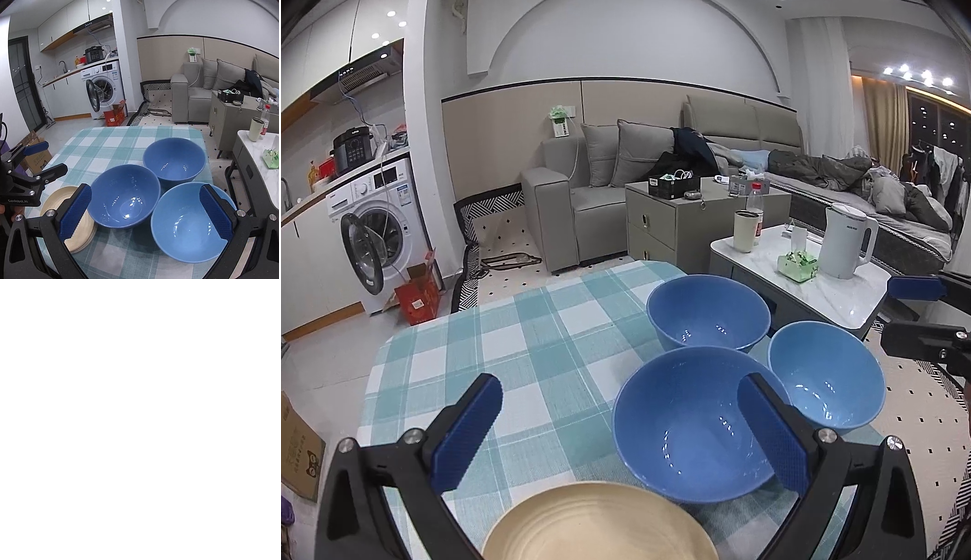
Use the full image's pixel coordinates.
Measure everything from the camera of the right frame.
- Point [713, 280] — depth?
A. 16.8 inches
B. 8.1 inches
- A.
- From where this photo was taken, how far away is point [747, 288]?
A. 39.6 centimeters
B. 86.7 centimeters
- A.
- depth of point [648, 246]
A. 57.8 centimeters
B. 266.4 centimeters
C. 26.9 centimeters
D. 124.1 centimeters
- D.
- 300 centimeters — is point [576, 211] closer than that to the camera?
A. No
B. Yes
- B.
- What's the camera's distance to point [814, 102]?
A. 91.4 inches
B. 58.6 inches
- A.
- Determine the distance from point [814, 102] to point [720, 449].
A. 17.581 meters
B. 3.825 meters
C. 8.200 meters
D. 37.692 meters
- B.
